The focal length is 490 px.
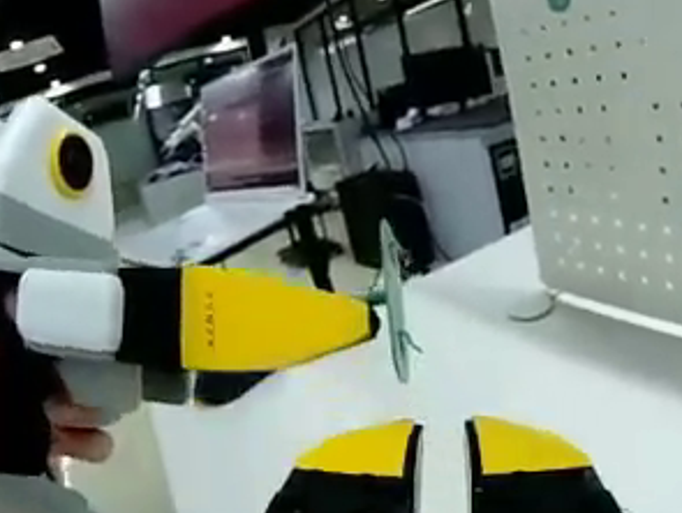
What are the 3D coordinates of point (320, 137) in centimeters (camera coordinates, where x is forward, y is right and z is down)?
(513.4, -24.1, -126.1)

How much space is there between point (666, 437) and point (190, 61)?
521.4cm

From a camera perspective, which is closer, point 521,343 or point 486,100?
point 521,343

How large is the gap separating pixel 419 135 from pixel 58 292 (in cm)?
258.2

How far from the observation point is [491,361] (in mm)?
427

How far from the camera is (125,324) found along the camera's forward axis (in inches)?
4.68

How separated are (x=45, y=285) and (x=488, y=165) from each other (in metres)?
2.326

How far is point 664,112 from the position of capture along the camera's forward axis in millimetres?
293

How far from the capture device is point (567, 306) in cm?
47.2

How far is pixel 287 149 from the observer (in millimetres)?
766

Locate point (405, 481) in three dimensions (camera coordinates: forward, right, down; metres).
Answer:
(0.079, 0.010, 0.040)

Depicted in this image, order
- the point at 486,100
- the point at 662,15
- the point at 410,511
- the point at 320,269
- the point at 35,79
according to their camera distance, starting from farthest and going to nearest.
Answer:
the point at 35,79 > the point at 486,100 > the point at 320,269 > the point at 662,15 > the point at 410,511

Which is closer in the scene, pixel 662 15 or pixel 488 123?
pixel 662 15

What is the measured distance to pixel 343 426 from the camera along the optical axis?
1.321 feet

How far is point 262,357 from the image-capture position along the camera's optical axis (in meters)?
0.119

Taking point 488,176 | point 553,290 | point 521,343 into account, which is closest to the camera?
point 521,343

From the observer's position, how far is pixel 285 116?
757 millimetres

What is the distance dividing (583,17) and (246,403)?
0.474m

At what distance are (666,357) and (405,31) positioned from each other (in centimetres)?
496.7

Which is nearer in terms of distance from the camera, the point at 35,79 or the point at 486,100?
the point at 486,100

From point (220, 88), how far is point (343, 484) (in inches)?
36.72

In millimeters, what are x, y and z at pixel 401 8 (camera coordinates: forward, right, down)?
(4592, 552, -2577)

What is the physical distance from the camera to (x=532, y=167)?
0.450 meters
